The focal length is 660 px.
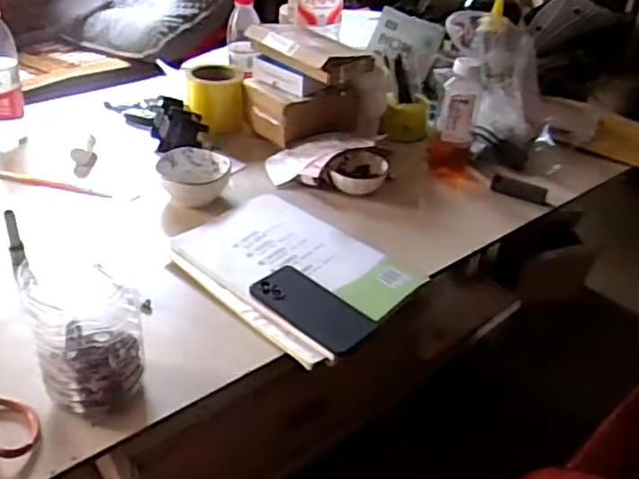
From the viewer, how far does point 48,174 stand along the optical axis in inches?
41.57

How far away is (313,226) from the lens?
939mm

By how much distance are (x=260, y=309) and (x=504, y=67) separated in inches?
29.04

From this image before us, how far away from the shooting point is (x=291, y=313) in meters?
0.803

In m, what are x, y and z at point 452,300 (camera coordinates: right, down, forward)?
(0.275, 0.126, 1.378)

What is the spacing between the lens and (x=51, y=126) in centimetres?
114.8

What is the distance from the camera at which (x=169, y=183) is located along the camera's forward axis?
100.2 centimetres

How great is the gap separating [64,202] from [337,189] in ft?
1.372

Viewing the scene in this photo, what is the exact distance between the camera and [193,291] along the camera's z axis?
849 millimetres

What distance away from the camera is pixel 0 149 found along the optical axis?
43.31 inches

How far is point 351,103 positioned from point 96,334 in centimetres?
63.6

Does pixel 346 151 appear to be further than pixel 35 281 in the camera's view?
Yes

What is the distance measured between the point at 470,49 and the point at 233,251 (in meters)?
0.674

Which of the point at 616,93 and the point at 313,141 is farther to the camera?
the point at 616,93

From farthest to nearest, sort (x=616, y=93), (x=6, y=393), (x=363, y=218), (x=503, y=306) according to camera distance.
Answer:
(x=616, y=93) > (x=503, y=306) > (x=363, y=218) > (x=6, y=393)

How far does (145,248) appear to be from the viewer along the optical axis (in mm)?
946

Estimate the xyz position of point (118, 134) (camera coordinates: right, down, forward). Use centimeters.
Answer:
(-34.3, -17.9, 113.4)

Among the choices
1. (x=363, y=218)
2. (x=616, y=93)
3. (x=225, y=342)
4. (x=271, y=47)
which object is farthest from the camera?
(x=616, y=93)

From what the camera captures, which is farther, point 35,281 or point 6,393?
point 35,281

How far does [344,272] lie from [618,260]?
1080 millimetres

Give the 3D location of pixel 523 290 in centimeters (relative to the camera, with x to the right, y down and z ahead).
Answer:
(41.7, 10.4, 135.8)

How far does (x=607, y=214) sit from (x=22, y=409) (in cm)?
142.8

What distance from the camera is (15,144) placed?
1.112m
